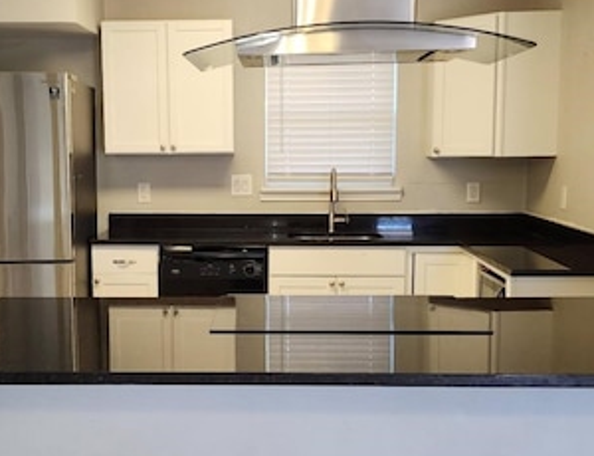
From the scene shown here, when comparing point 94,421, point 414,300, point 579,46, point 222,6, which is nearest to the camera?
point 94,421

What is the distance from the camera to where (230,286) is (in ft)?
14.8

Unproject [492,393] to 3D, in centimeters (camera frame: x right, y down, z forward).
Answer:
(47, 40, 207)

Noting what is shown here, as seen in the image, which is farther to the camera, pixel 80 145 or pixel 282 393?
pixel 80 145

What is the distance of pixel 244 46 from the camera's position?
2.38 m

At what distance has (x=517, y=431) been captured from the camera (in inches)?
82.1

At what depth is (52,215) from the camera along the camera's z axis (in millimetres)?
4141

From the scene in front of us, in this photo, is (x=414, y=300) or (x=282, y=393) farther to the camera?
(x=414, y=300)

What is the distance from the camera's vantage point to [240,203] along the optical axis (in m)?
5.10

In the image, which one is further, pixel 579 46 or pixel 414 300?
pixel 579 46

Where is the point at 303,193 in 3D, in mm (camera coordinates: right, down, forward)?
(34, -207, 5118)

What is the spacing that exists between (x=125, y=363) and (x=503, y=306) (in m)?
1.32

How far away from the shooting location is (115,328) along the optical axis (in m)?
2.36

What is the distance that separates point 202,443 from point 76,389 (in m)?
0.34

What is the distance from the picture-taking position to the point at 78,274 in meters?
4.34

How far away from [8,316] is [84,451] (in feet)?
2.13

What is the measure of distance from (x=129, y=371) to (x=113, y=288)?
104 inches

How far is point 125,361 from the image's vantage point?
2.01 metres

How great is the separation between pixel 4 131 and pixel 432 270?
2302 mm

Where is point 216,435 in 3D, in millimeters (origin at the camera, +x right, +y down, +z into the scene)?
(-199, 512, 2053)

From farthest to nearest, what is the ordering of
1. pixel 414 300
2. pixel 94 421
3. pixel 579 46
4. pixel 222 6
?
pixel 222 6
pixel 579 46
pixel 414 300
pixel 94 421

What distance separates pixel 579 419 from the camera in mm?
2081

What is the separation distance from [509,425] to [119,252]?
2.85m
